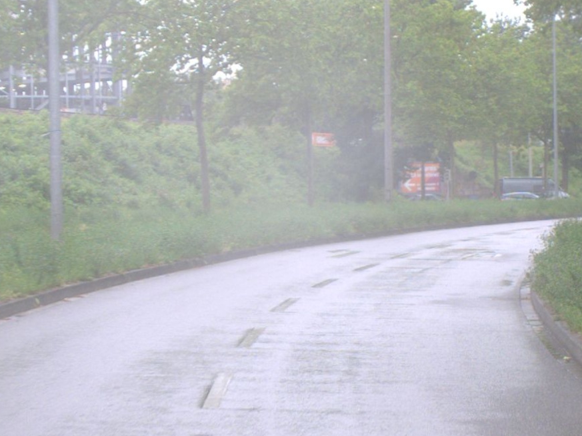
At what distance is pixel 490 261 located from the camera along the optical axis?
42193 mm

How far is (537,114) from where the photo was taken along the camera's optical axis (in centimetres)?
4209

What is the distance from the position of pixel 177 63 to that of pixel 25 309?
170 ft

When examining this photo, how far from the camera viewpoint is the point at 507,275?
1661 inches

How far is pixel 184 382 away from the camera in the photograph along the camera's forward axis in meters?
17.4

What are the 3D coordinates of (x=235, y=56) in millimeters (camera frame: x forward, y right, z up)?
(77604, -1908, 5459)

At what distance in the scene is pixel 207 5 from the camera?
66866mm

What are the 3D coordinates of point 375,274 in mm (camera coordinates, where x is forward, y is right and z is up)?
(42343, 1555, -1047)

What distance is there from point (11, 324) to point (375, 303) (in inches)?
754

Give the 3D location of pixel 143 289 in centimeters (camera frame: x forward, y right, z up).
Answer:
(3104, -202, -97)

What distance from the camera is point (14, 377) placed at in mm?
17771

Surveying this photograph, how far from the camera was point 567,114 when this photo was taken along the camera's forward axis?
4208 centimetres

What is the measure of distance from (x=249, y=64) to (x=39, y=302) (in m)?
51.6

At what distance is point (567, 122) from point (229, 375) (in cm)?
2468

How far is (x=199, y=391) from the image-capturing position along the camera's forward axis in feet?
55.8

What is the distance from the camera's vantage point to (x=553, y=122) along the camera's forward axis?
1659 inches

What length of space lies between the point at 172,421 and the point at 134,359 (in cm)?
473
